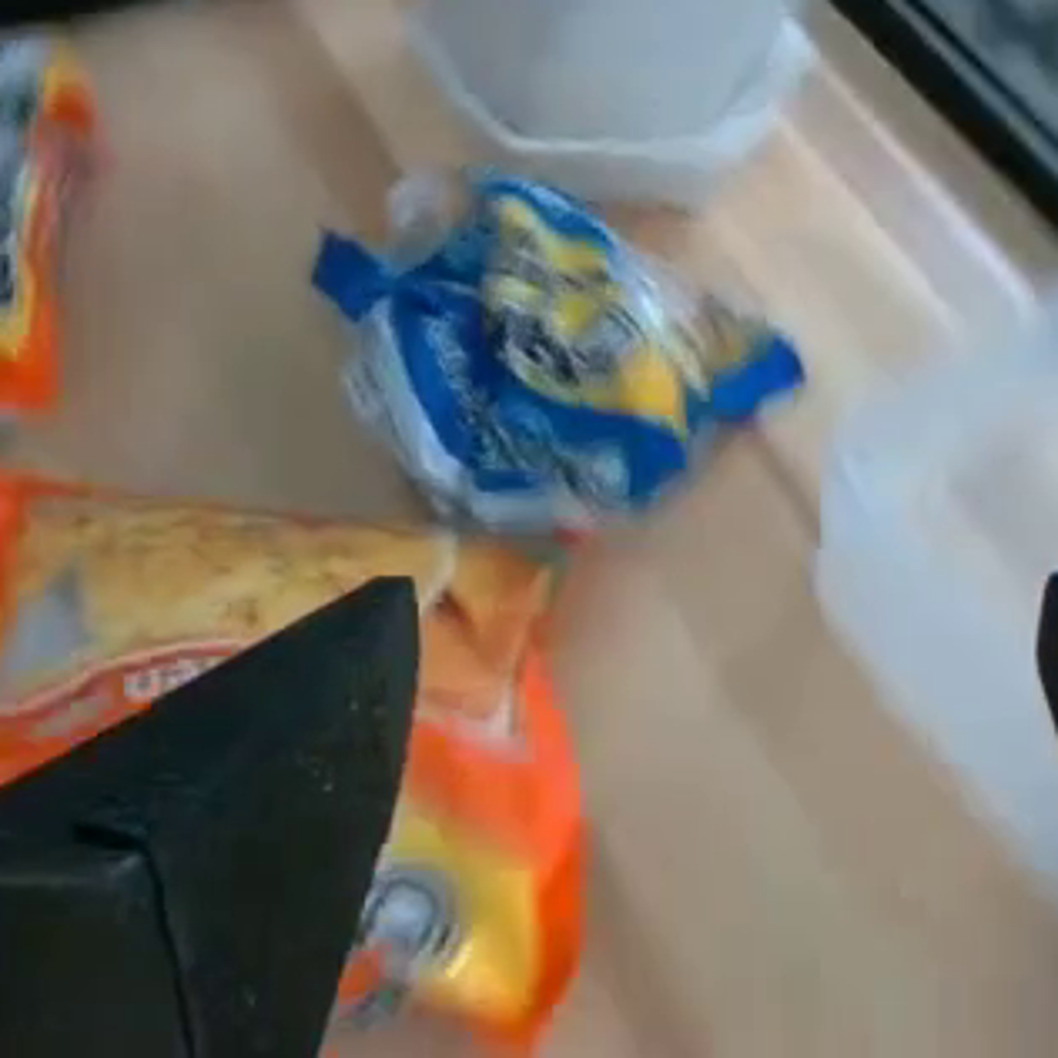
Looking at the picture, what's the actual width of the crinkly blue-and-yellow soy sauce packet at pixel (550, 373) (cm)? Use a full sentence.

The real width of the crinkly blue-and-yellow soy sauce packet at pixel (550, 373) is roughly 7.5 centimetres.

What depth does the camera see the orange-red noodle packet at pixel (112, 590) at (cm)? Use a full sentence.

From where the picture was taken, the orange-red noodle packet at pixel (112, 590) is about 22.8 centimetres away.

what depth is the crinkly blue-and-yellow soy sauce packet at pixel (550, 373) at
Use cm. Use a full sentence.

The crinkly blue-and-yellow soy sauce packet at pixel (550, 373) sits 24.5 centimetres from the camera.

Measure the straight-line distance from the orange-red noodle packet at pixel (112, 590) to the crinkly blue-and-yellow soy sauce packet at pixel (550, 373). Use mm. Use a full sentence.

A straight line from the orange-red noodle packet at pixel (112, 590) to the crinkly blue-and-yellow soy sauce packet at pixel (550, 373) would be 103 millimetres long.

